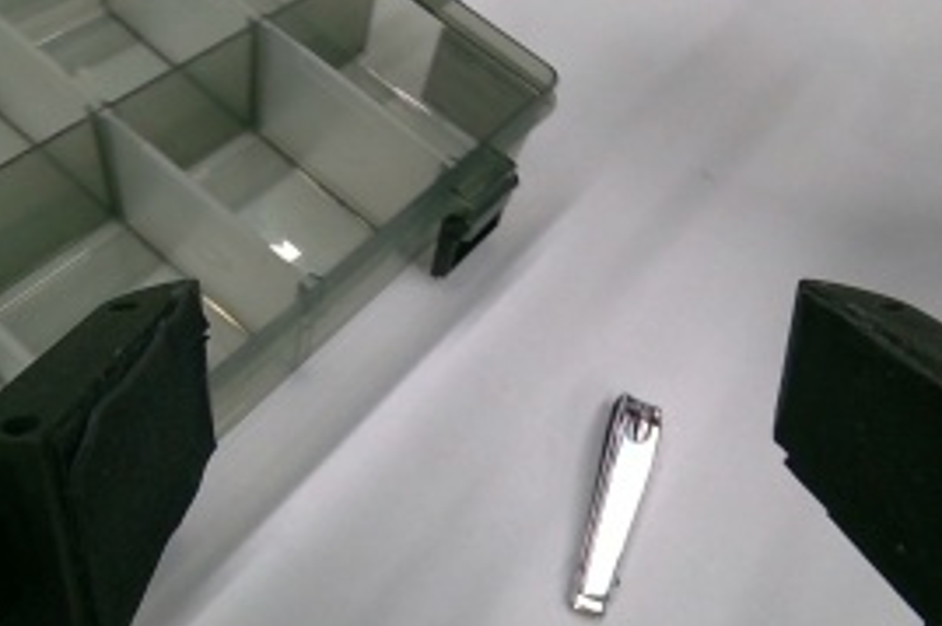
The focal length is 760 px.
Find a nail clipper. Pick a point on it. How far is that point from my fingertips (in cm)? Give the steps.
Where the fingertips would meet: at (513, 376), depth ≈ 11.4 cm
Nail clipper: at (614, 501), depth ≈ 18.6 cm
Ahead = object depth - fingertip depth = 18.6 - 11.4 = 7.2 cm
Right of the fingertips ≈ 3.1 cm
Down from the fingertips ≈ 3.6 cm
Distance = √(ahead² + right² + down²) = √(7.2² + 3.1² + 3.6²) = 8.6 cm
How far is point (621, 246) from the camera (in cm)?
24.0
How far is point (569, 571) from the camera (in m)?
0.184
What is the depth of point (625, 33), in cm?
29.4
